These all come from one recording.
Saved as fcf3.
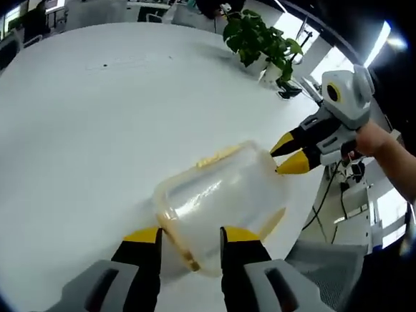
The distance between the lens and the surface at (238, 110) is 38.4 cm.
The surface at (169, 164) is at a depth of 22.5 cm.
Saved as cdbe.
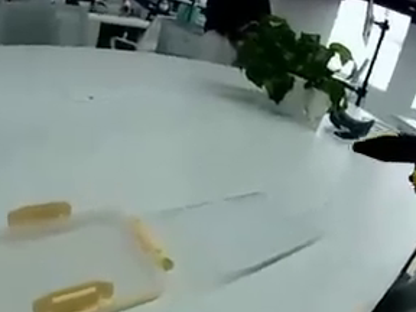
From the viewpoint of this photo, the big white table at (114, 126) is 50.0 cm away.
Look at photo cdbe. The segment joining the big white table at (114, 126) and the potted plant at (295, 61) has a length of 56.1 cm.
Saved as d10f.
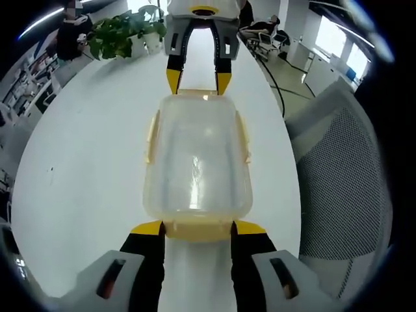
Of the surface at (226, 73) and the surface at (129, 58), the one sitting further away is the surface at (129, 58).
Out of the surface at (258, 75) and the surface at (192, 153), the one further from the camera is the surface at (258, 75).
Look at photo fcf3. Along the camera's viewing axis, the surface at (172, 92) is 31.3 cm out.
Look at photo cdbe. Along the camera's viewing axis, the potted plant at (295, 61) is 82.1 cm out.
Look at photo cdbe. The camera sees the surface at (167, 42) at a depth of 276.2 cm.
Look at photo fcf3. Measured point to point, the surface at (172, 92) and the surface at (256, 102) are 28.4 cm apart.
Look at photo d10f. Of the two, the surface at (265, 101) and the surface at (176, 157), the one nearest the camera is the surface at (176, 157).
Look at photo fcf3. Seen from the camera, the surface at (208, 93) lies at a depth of 37.0 cm.
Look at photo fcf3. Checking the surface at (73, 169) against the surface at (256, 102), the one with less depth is the surface at (73, 169).
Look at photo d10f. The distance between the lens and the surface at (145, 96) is 31.1 cm.
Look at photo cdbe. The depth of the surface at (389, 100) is 499.9 cm.
